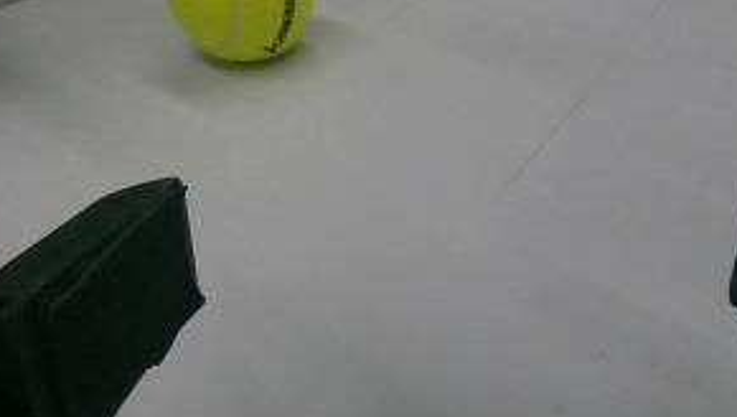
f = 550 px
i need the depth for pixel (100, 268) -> Around 6.9 cm.
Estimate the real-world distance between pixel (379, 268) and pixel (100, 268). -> Around 10.7 cm.
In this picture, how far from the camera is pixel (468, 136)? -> Around 21.4 cm.
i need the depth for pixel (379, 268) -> Around 17.0 cm.
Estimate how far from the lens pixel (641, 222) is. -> Around 17.5 cm.
